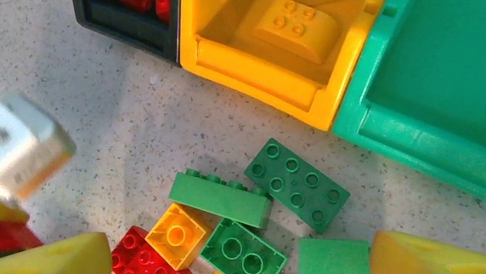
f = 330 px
Question: Relative to the green bin at (437,63), is steering to the left a move toward or away from it?
(A) away from
(B) toward
Answer: (A)

Question: If this photo were printed as a transparency, would the green bin at (437,63) appear on the left or right when viewed face-up?
(A) right
(B) left
Answer: (A)

